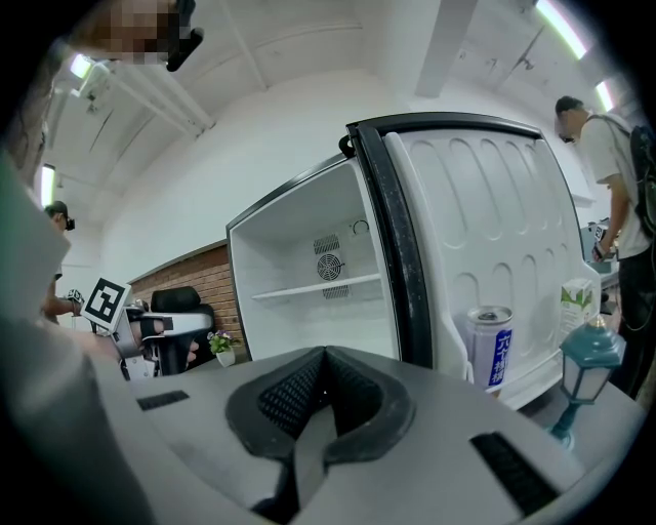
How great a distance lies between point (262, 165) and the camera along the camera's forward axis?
2.924 feet

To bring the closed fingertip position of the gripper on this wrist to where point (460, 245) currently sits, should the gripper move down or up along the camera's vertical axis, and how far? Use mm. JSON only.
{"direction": "up", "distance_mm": 77}

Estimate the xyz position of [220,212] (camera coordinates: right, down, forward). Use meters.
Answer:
(-0.755, -0.377, 0.909)

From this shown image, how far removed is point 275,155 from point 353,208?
910mm

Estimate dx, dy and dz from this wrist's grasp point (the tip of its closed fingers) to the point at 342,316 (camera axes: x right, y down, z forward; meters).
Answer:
(0.047, 0.098, 0.351)

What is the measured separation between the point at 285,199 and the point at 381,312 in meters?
0.37

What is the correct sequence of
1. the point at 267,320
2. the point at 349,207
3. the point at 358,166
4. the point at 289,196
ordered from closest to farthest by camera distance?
the point at 358,166, the point at 289,196, the point at 349,207, the point at 267,320

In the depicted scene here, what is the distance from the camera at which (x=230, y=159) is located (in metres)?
0.93

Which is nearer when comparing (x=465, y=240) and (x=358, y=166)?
(x=465, y=240)

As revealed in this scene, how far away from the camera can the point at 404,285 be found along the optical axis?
148mm

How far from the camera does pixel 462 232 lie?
13.7cm

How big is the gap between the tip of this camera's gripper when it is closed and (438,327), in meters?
0.12

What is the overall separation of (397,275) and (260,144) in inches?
52.03

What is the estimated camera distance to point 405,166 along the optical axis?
5.68 inches

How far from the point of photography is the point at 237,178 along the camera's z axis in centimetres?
90.9

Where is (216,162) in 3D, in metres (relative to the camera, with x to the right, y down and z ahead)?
(-0.921, -0.855, 0.948)

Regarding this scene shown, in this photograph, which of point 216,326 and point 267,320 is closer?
point 267,320

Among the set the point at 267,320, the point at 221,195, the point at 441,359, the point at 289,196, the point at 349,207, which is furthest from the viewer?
the point at 221,195

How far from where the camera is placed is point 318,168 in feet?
0.80

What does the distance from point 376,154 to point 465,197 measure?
0.12m

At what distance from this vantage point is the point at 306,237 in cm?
50.6

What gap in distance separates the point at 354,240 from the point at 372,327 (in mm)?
253

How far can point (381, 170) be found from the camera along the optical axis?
15.2 cm

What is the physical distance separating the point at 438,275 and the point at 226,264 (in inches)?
47.51

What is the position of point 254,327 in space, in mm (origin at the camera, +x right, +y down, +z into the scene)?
(-205, 166, 383)

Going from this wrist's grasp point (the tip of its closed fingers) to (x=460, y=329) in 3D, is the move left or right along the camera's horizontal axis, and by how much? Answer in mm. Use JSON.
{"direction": "right", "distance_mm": 139}
